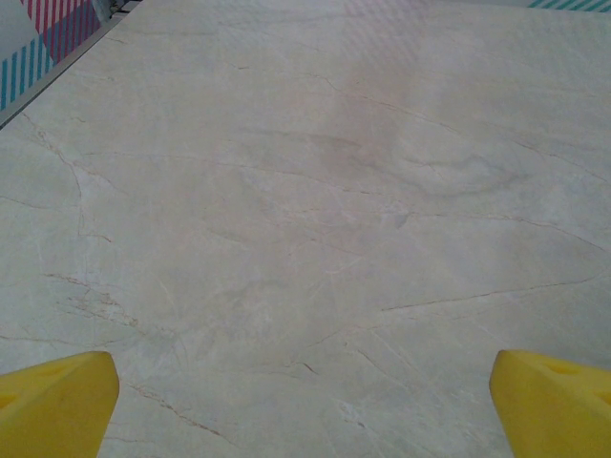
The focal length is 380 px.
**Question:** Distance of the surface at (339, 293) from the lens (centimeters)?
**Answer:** Approx. 16.9 centimeters.

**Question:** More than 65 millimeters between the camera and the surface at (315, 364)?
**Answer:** Yes.

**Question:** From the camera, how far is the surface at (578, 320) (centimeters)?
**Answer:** Approx. 16.0 centimeters.

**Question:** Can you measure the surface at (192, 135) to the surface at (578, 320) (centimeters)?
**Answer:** Approx. 22.6 centimeters.

